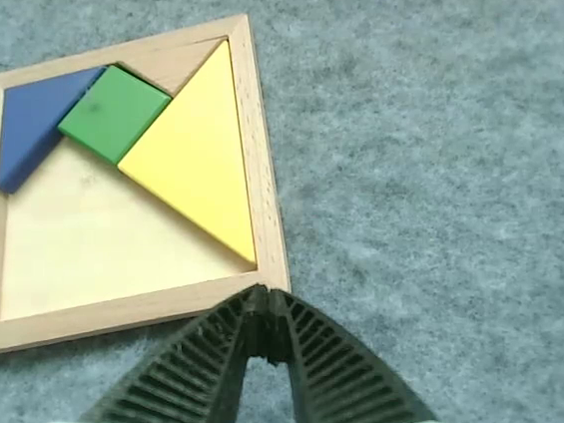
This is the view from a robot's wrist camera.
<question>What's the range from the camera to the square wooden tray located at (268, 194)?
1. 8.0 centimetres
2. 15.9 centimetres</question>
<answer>2. 15.9 centimetres</answer>
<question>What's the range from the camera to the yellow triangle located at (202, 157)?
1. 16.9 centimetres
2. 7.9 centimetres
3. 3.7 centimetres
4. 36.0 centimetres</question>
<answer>1. 16.9 centimetres</answer>
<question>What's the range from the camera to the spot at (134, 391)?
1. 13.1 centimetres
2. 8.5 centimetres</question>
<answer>2. 8.5 centimetres</answer>
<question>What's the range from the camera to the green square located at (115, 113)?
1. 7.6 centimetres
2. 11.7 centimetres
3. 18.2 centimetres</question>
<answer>3. 18.2 centimetres</answer>
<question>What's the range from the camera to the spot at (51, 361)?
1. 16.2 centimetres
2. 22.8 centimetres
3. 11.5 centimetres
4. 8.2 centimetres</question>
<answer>1. 16.2 centimetres</answer>
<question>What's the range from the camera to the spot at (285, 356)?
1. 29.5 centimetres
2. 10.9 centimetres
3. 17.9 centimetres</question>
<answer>2. 10.9 centimetres</answer>
